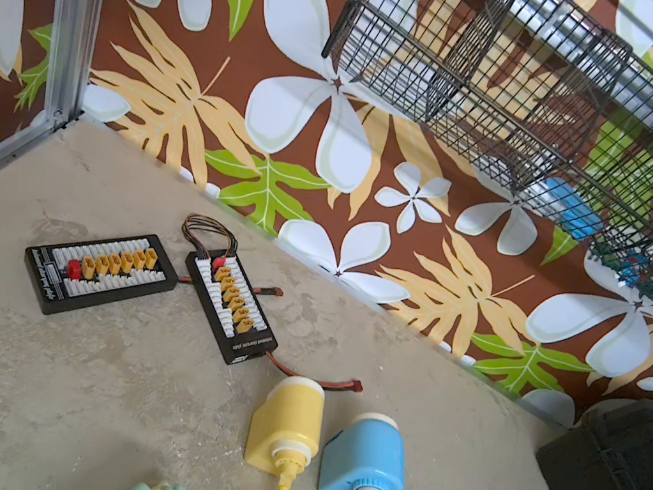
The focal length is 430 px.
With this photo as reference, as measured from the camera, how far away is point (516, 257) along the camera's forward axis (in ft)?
2.12

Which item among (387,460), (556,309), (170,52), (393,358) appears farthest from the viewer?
(556,309)

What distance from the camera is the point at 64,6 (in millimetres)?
527

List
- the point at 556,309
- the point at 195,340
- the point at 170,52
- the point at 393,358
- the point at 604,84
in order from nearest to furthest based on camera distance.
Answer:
1. the point at 195,340
2. the point at 604,84
3. the point at 170,52
4. the point at 393,358
5. the point at 556,309

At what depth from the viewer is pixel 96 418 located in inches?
13.77

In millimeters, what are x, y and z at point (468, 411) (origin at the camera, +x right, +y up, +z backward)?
(209, -236, -651)

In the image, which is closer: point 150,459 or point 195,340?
point 150,459

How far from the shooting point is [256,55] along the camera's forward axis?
1.831ft

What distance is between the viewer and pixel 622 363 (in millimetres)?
709

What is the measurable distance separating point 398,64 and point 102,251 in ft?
1.25

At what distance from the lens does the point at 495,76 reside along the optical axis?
1.726ft

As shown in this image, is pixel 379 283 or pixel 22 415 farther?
pixel 379 283

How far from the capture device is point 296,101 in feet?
1.90

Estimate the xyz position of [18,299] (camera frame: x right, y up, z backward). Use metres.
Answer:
(-0.297, -0.049, -0.377)

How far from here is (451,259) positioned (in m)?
0.66

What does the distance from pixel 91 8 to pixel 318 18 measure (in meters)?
0.28

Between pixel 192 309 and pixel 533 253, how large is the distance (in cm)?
47.1

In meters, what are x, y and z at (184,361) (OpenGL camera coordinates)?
(-0.154, -0.117, -0.435)

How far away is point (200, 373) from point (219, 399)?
0.03m

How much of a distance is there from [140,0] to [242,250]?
31.7 cm

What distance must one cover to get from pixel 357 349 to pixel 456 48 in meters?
0.36

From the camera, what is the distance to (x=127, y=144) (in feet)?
2.01

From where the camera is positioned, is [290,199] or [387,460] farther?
[290,199]
